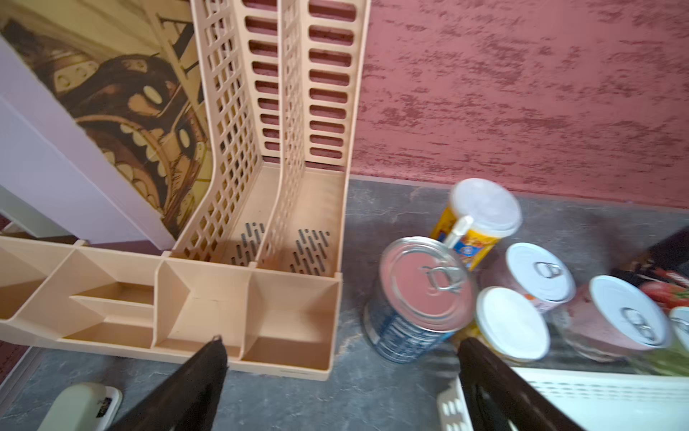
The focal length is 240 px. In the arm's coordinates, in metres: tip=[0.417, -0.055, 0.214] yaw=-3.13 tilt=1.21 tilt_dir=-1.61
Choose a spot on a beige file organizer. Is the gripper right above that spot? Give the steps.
Beige file organizer: pixel (247, 280)
Going straight down, the gripper lands at: (320, 410)
Offset right in the image ≈ -0.073 m
Offset up in the image ≈ 0.079 m
Image right, in the arm's axes = (cos(yaw), sin(yaw)) = (cos(-3.13), sin(-3.13)) = (-1.000, -0.012)
Image up, in the arm's axes = (-sin(yaw), cos(yaw)) = (0.012, -1.000)
Move = offset right × image right + offset up × image up = -0.073 × (-1.000, -0.012) + 0.079 × (0.012, -1.000) = (0.074, -0.078) m
Goal = tip + move = (0.417, -0.055) + (0.074, -0.078) = (0.491, -0.133) m
Distance to move = √(0.074² + (-0.078)²) = 0.108 m
Lined up (within 0.02 m)? 0.108 ≥ 0.02, so no
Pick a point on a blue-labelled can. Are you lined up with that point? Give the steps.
Blue-labelled can: pixel (422, 302)
Going straight down, the gripper lands at: (320, 410)
Offset right in the image ≈ 0.078 m
Offset up in the image ≈ 0.058 m
Image right, in the arm's axes = (cos(yaw), sin(yaw)) = (cos(-3.13), sin(-3.13)) = (-1.000, -0.012)
Image up, in the arm's axes = (-sin(yaw), cos(yaw)) = (0.012, -1.000)
Move = offset right × image right + offset up × image up = 0.078 × (-1.000, -0.012) + 0.058 × (0.012, -1.000) = (-0.077, -0.059) m
Goal = tip + move = (0.417, -0.055) + (-0.077, -0.059) = (0.340, -0.114) m
Distance to move = √((-0.077)² + (-0.059)²) = 0.097 m
Lined up (within 0.02 m)? 0.097 ≥ 0.02, so no
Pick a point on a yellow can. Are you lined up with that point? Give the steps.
Yellow can: pixel (479, 198)
Going straight down, the gripper lands at: (320, 410)
Offset right in the image ≈ 0.142 m
Offset up in the image ≈ 0.143 m
Image right, in the arm's axes = (cos(yaw), sin(yaw)) = (cos(-3.13), sin(-3.13)) = (-1.000, -0.012)
Image up, in the arm's axes = (-sin(yaw), cos(yaw)) = (0.012, -1.000)
Move = offset right × image right + offset up × image up = 0.142 × (-1.000, -0.012) + 0.143 × (0.012, -1.000) = (-0.140, -0.145) m
Goal = tip + move = (0.417, -0.055) + (-0.140, -0.145) = (0.277, -0.200) m
Distance to move = √((-0.140)² + (-0.145)²) = 0.202 m
Lined up (within 0.02 m)? 0.202 ≥ 0.02, so no
